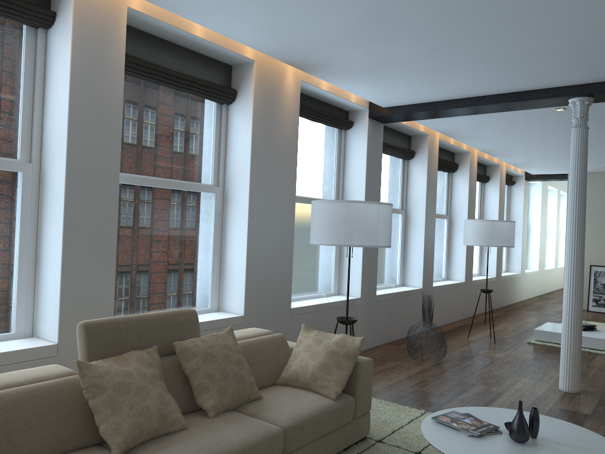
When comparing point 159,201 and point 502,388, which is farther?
point 502,388

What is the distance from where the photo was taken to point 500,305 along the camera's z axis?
439 inches

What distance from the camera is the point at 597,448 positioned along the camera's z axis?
2714 millimetres

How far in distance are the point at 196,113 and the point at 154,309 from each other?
69.6 inches

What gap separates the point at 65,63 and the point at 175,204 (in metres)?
1.48

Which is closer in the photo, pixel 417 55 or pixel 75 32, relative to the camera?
pixel 75 32

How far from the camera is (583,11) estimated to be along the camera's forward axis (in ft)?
11.4

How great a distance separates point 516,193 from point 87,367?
1184 cm

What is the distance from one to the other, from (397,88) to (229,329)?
3.31 m

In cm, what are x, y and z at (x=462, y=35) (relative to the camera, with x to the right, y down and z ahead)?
(121, -145, 397)

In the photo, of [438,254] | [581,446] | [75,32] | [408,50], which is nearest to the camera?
[581,446]

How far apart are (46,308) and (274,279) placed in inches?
85.2

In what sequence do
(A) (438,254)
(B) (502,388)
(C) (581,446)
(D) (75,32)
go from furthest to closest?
(A) (438,254), (B) (502,388), (D) (75,32), (C) (581,446)

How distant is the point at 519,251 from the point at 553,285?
12.5 ft

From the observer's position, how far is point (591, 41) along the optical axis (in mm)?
3974

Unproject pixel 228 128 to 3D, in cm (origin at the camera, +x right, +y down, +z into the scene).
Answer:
(-70, -93, 497)

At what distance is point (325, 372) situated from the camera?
11.5ft

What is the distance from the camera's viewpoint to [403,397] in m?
4.74

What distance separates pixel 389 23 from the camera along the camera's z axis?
3.79 metres

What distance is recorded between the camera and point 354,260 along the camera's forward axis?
652cm

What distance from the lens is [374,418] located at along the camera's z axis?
4.11 m

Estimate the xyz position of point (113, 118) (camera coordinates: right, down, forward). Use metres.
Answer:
(-1.31, -0.75, 3.64)

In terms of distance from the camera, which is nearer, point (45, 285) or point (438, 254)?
point (45, 285)
